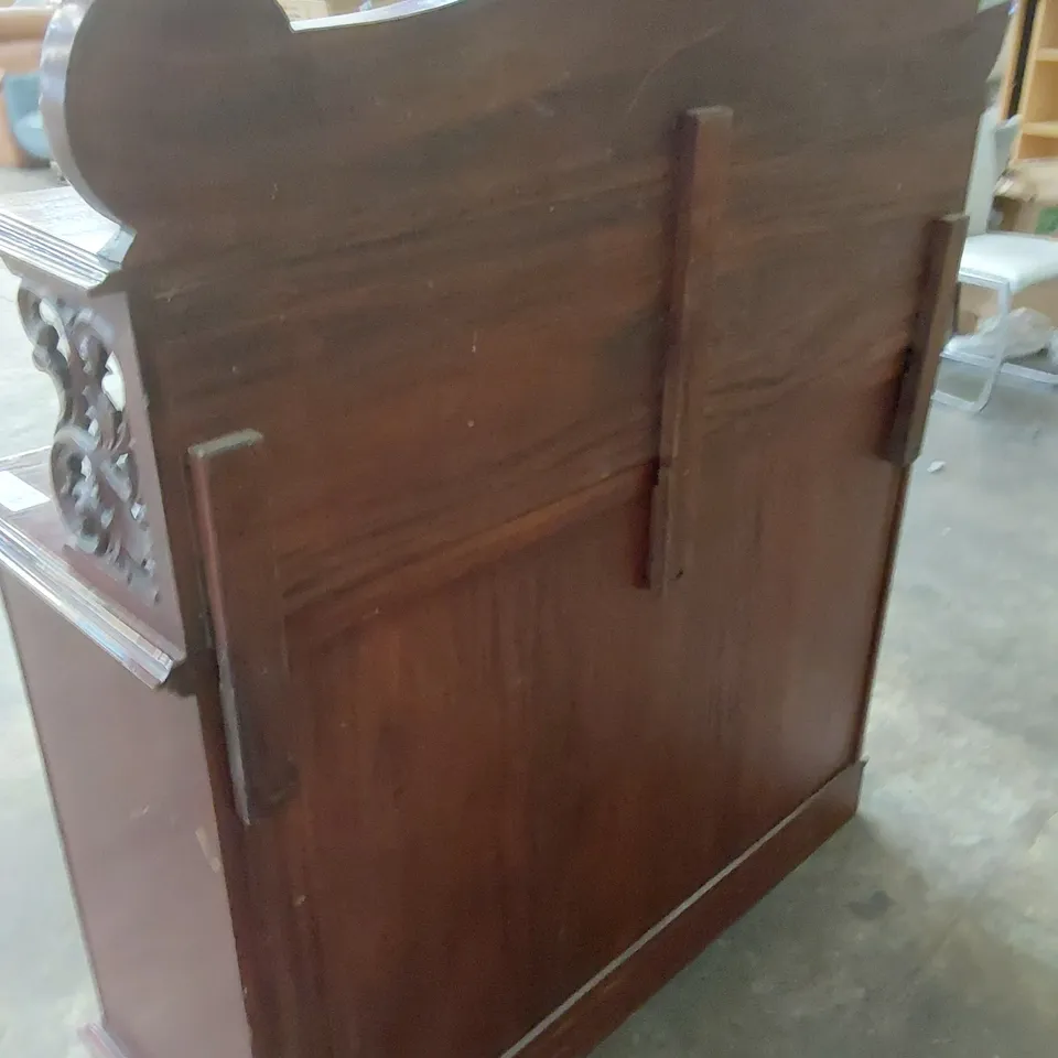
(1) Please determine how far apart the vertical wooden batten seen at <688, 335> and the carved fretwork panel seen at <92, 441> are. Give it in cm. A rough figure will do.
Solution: ~71 cm
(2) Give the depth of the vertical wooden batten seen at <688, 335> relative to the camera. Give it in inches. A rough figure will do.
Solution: ~81 in
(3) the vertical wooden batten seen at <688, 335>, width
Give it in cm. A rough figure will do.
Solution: ~5 cm
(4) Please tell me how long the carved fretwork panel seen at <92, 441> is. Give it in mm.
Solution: ~320 mm
